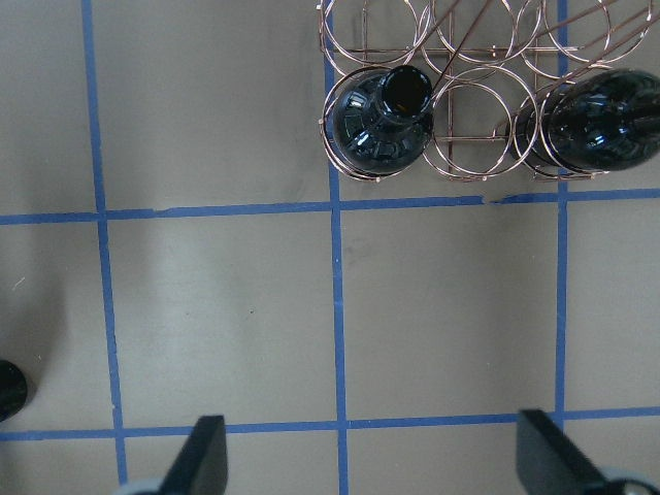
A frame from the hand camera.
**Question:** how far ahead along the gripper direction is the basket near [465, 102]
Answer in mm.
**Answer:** 342 mm

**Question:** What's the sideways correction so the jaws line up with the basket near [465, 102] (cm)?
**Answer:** right by 12.3 cm

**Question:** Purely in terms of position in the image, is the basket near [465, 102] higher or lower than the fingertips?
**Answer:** higher

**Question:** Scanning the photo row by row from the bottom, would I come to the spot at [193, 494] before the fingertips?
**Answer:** yes

